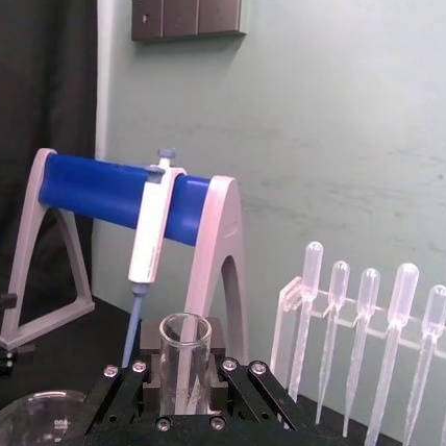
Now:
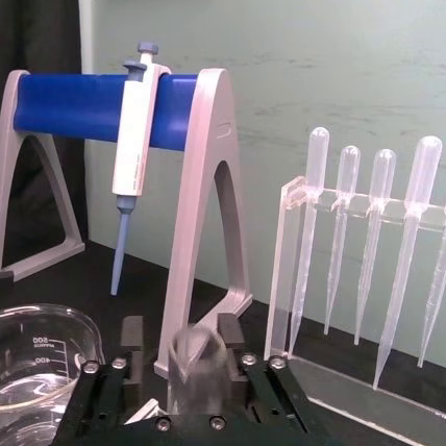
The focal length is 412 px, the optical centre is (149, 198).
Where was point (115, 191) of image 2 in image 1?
[131, 277]
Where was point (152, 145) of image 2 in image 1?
[166, 236]
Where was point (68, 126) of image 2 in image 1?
[89, 207]
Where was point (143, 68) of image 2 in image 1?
[161, 172]
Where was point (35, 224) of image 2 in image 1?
[49, 278]
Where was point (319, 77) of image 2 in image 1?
[321, 157]
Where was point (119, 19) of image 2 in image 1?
[136, 85]
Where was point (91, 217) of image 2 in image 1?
[99, 264]
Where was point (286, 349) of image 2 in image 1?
hidden
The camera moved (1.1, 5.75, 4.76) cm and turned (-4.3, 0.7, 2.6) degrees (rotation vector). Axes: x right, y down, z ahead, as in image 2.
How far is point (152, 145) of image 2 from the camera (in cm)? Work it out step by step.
In image 1: (166, 236)
Lens distortion: small
Without the rotation = (166, 236) rotated by (4.3, -0.7, -2.6) degrees = (162, 204)
Shift in y = 204 − 145 = 59 px
Pixels from centre = 204 − 198 = 6 px
Depth = (focal length × move down − pixels from centre × move ahead) ÷ shift = (412 × 5.75 − 6 × 4.76) ÷ 59 = (2369 − 28.56) ÷ 59 = 2340.44 ÷ 59 = 39.7 cm
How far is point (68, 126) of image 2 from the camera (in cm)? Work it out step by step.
In image 1: (89, 207)
Lens distortion: small
Without the rotation = (89, 207) rotated by (4.3, -0.7, -2.6) degrees = (84, 179)
Shift in y = 179 − 126 = 53 px
Pixels from centre = 179 − 198 = -19 px
Depth = (focal length × move down − pixels from centre × move ahead) ÷ shift = (412 × 5.75 − (-19) × 4.76) ÷ 53 = (2369 − (-90.44)) ÷ 53 = 2459.44 ÷ 53 = 46.4 cm
